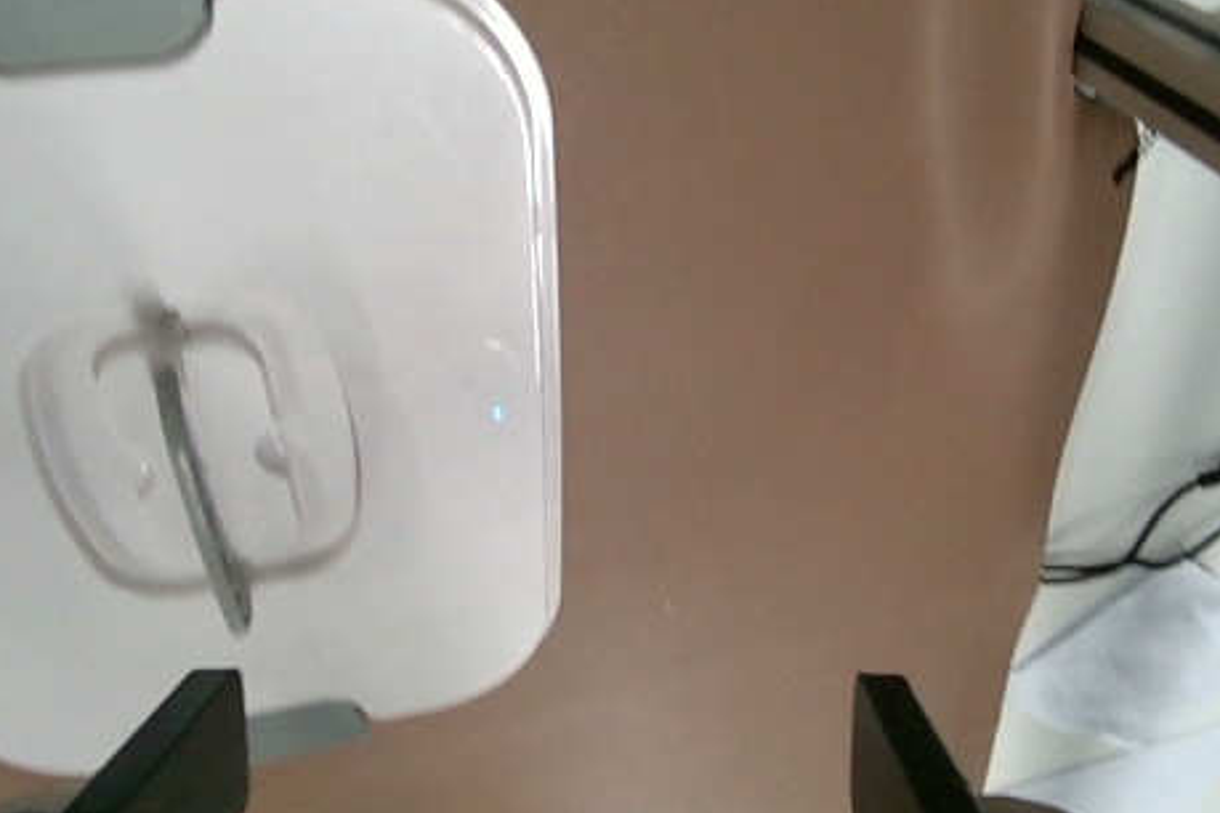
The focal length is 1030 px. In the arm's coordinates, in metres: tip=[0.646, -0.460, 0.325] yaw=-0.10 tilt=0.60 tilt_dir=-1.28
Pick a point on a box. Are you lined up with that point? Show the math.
Box: at (392, 224)
Going straight down, the gripper lands at: (421, 212)
Error right in the image ≈ -0.010 m
Error up in the image ≈ -0.003 m
Image right, in the arm's axes = (cos(yaw), sin(yaw)) = (cos(-0.10), sin(-0.10)) = (0.995, -0.100)
Image up, in the arm's axes = (-sin(yaw), cos(yaw)) = (0.100, 0.995)
Move = error right · image right + error up · image up = -0.010 · (0.995, -0.100) + (-0.003) · (0.100, 0.995) = (-0.010, -0.002) m
Goal = tip + move = (0.646, -0.460) + (-0.010, -0.002) = (0.636, -0.462) m
Length of the move = √((-0.010)² + (-0.002)²) = 0.010 m
Lined up (within 0.02 m)? 0.010 < 0.02, so yes
